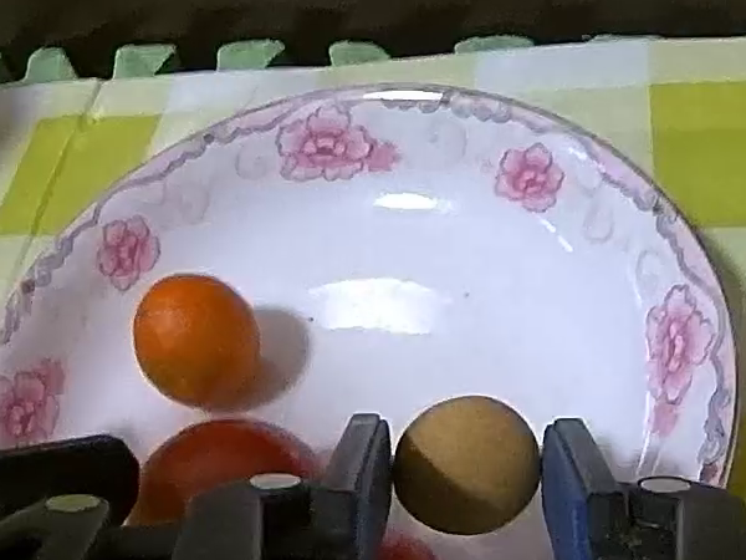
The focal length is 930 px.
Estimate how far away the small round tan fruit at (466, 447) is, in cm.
13.9
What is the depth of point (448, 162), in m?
0.25
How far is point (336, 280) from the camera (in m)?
0.24
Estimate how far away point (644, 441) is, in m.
0.19
